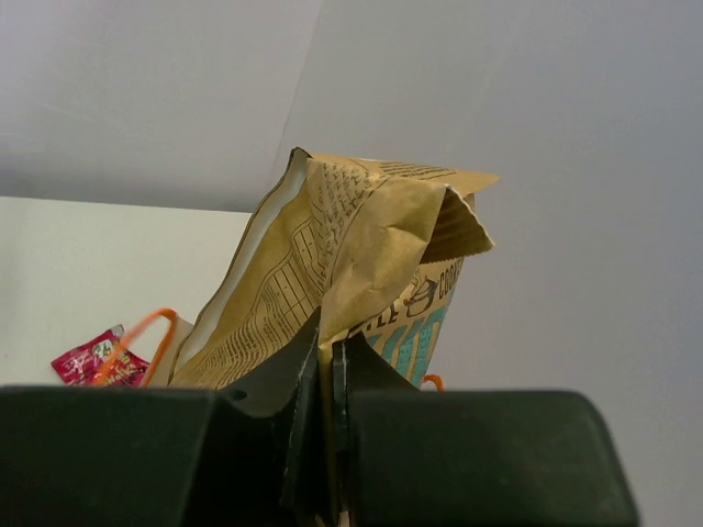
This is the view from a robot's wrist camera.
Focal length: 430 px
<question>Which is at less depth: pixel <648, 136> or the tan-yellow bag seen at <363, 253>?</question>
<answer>tan-yellow bag seen at <363, 253></answer>
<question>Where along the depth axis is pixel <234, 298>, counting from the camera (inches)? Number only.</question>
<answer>8.3</answer>
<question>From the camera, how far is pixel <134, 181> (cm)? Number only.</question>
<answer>77.1</answer>
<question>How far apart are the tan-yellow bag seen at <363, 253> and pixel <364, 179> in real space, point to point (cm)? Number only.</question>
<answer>2.3</answer>
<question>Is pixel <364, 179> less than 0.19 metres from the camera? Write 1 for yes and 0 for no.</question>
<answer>1</answer>
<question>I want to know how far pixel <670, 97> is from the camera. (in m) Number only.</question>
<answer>0.294</answer>
